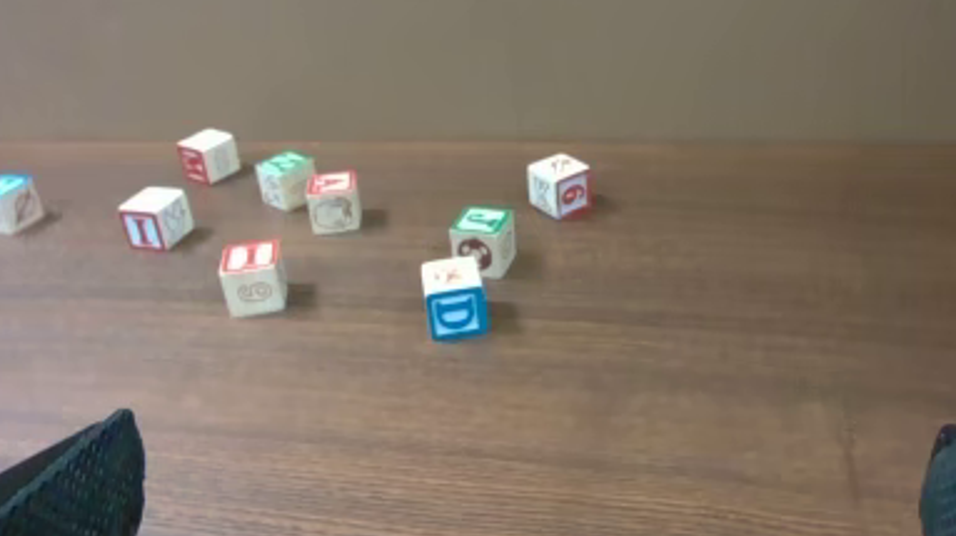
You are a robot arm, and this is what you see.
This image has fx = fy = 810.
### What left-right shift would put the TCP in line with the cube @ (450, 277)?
0.045 m to the left

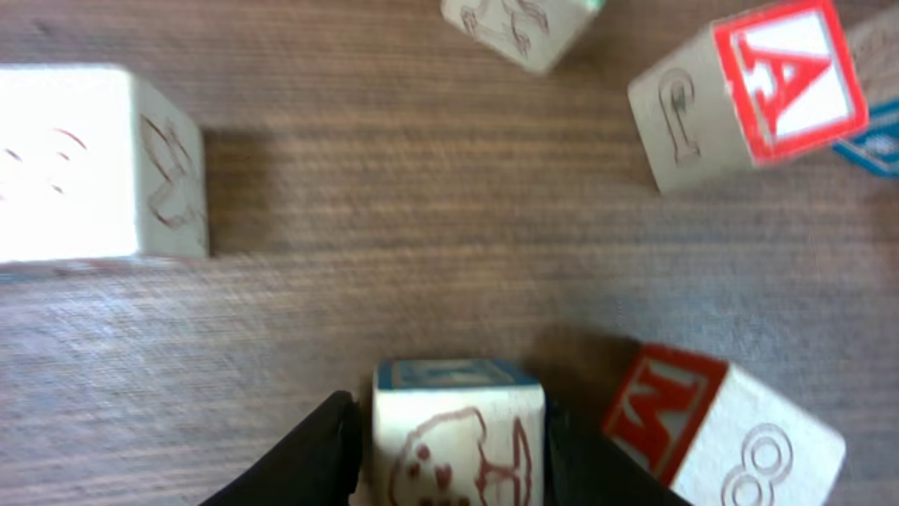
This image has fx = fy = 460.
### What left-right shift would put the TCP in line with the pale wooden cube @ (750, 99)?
0.059 m to the right

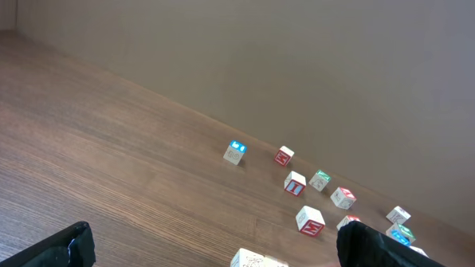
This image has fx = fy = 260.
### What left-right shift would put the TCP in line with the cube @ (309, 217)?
0.137 m to the right

